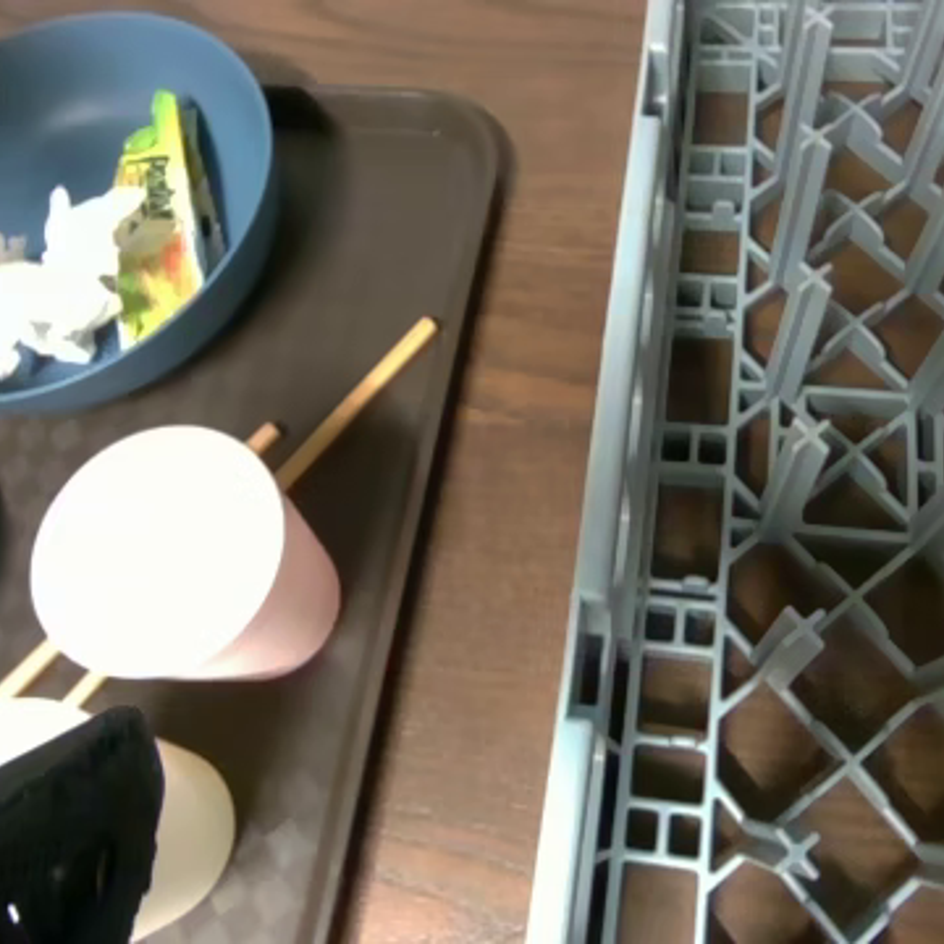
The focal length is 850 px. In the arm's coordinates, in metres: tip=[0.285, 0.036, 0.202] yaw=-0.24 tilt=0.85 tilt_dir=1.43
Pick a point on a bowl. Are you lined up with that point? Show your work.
Bowl: pixel (11, 127)
Going straight down, the gripper lands at: (628, 822)
Error right in the picture: about -0.285 m
Error up in the picture: about 0.304 m
Picture right, in the arm's axes = (cos(yaw), sin(yaw)) = (cos(-0.24), sin(-0.24)) = (0.971, -0.238)
Picture up, in the arm's axes = (-sin(yaw), cos(yaw)) = (0.238, 0.971)
Move = error right * picture right + error up * picture up = -0.285 * (0.971, -0.238) + 0.304 * (0.238, 0.971) = (-0.204, 0.363) m
Goal = tip + move = (0.285, 0.036) + (-0.204, 0.363) = (0.081, 0.399) m
Length of the move = sqrt((-0.204)^2 + 0.363^2) = 0.416 m
Lined up (within 0.02 m)? 0.416 >= 0.02, so no
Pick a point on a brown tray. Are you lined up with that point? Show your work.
Brown tray: pixel (392, 156)
Going straight down, the gripper lands at: (628, 822)
Error right in the picture: about -0.106 m
Error up in the picture: about 0.292 m
Picture right, in the arm's axes = (cos(yaw), sin(yaw)) = (cos(-0.24), sin(-0.24)) = (0.971, -0.238)
Picture up, in the arm's axes = (-sin(yaw), cos(yaw)) = (0.238, 0.971)
Move = error right * picture right + error up * picture up = -0.106 * (0.971, -0.238) + 0.292 * (0.238, 0.971) = (-0.033, 0.309) m
Goal = tip + move = (0.285, 0.036) + (-0.033, 0.309) = (0.252, 0.345) m
Length of the move = sqrt((-0.033)^2 + 0.309^2) = 0.311 m
Lined up (within 0.02 m)? 0.311 >= 0.02, so no
